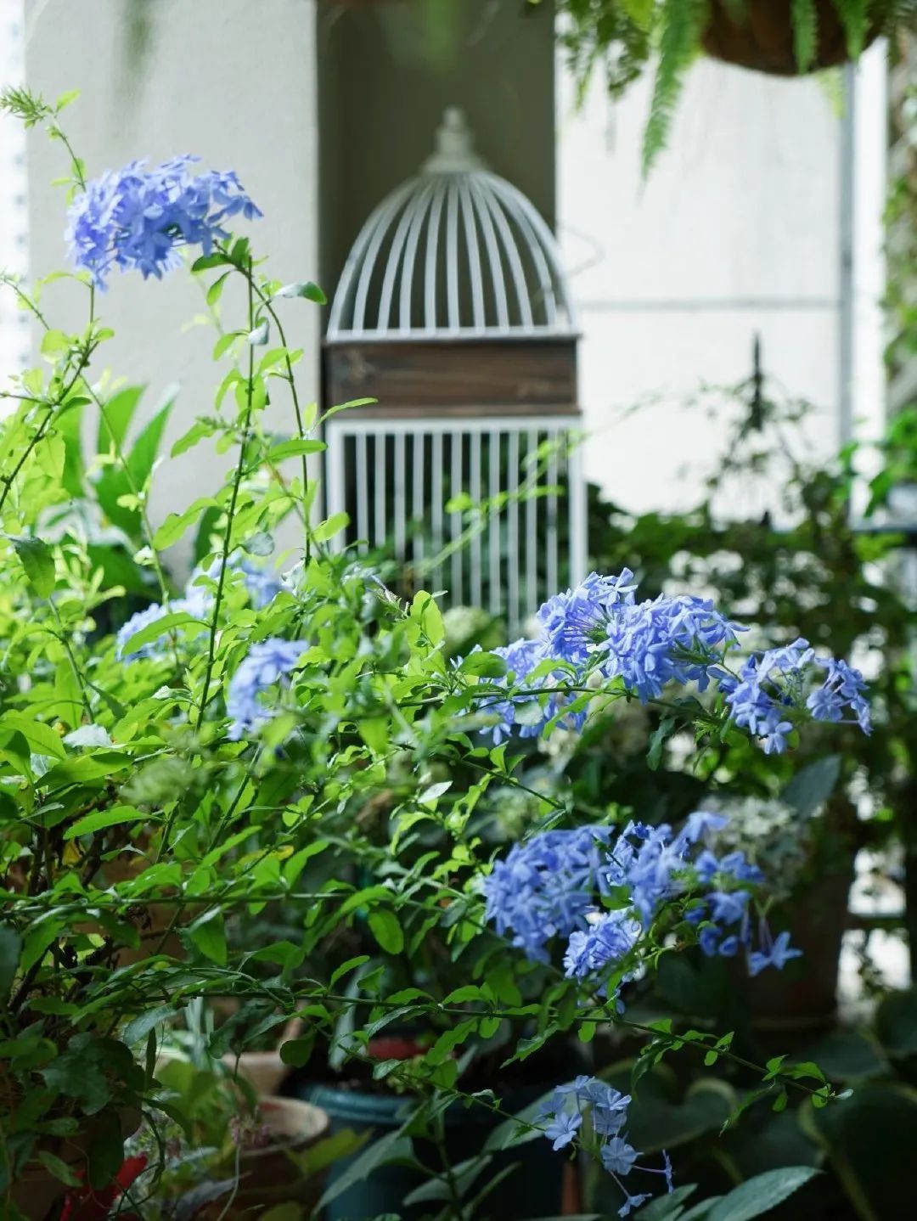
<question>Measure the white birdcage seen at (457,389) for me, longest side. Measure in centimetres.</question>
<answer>It's 62.4 cm long.</answer>
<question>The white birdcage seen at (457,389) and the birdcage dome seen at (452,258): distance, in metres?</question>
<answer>Just about 0.227 m.</answer>
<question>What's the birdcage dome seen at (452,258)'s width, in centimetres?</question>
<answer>About 27.8 cm across.</answer>
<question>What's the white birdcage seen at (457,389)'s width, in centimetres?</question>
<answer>My estimate is 30.0 cm.</answer>
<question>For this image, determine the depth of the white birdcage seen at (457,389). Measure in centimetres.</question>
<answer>I'd say 238.0 cm.</answer>
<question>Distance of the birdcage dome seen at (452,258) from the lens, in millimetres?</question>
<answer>2524 mm from the camera.</answer>
